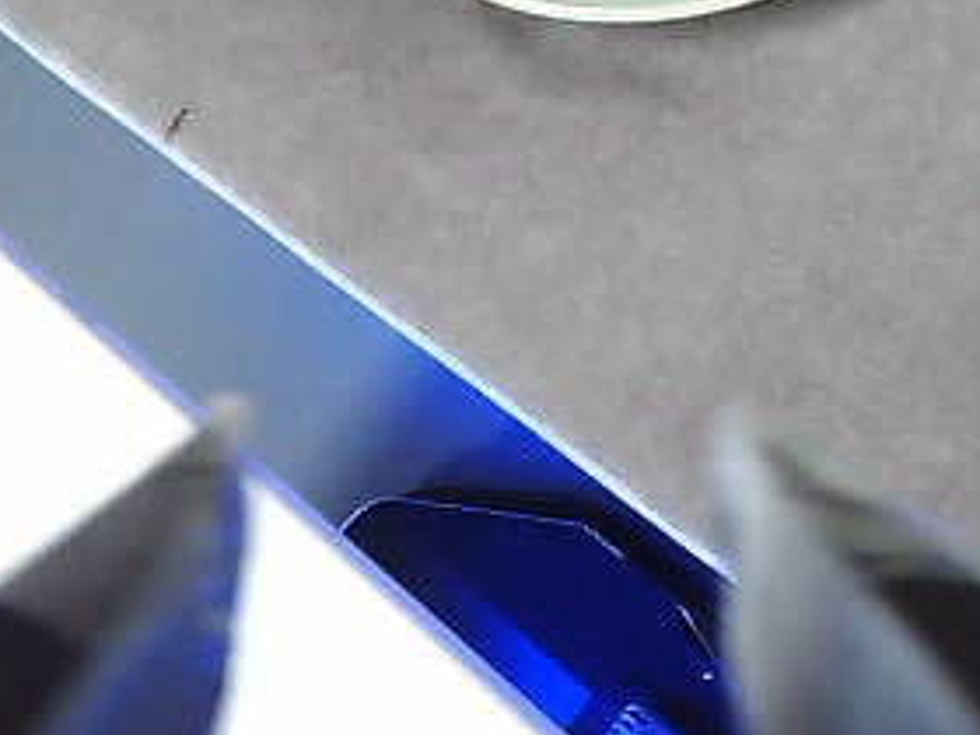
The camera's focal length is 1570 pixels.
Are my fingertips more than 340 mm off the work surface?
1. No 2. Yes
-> 1
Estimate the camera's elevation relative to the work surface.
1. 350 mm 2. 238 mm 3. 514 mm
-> 1
